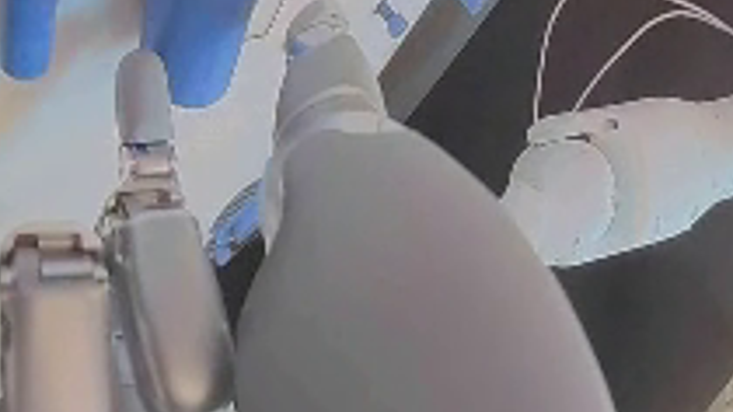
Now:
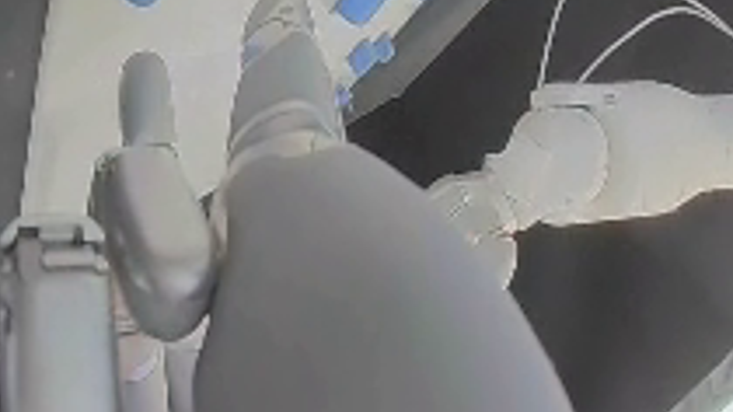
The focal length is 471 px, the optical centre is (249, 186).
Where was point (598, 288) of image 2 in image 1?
[611, 317]
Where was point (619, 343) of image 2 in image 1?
[637, 370]
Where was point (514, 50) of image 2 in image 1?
[503, 91]
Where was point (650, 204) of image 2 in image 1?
[664, 227]
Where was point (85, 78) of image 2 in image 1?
out of view
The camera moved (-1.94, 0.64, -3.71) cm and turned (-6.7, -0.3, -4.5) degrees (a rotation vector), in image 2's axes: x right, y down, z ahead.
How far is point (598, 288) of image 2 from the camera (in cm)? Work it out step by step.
Same point in image 1: (611, 317)
Lens distortion: too large to triangulate
Estimated depth: about 92.0 cm
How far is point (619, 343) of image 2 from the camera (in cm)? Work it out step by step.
Same point in image 1: (637, 370)
Lens distortion: too large to triangulate
Estimated depth: about 92.0 cm
